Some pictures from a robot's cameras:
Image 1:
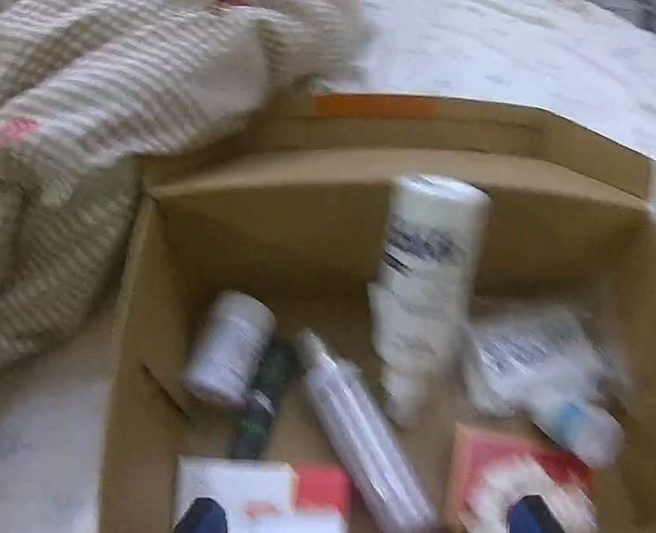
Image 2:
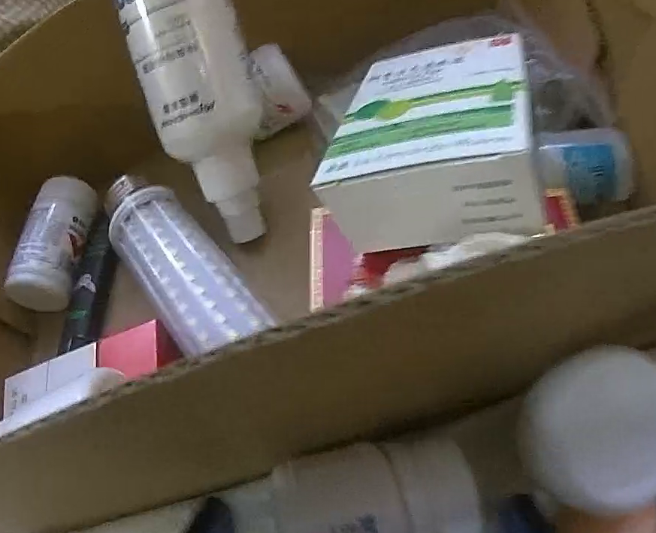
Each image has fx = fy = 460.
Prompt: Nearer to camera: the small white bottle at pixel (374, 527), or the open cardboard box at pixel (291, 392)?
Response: It's the open cardboard box.

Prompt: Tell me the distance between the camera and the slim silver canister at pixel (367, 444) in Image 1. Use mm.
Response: 218 millimetres or so.

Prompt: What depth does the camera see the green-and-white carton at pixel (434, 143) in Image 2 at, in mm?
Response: Approximately 111 millimetres.

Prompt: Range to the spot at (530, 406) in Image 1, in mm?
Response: The camera is 246 millimetres from the spot at (530, 406) in Image 1.

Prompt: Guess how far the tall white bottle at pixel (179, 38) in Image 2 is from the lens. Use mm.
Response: About 134 millimetres.

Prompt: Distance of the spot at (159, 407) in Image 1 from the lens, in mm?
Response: It's roughly 211 millimetres from the lens.

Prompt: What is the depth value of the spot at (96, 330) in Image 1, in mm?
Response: 288 millimetres.

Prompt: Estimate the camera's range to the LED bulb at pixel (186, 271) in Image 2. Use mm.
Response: The LED bulb at pixel (186, 271) in Image 2 sits about 151 millimetres away.

